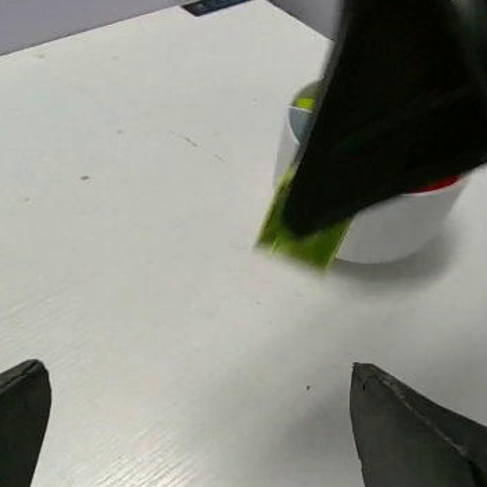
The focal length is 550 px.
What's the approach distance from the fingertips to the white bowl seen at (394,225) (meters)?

0.220

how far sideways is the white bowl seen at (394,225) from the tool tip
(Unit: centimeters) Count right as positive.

13.3

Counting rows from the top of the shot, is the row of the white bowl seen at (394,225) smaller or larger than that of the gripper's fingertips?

smaller

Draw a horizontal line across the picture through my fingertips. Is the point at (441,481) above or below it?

below

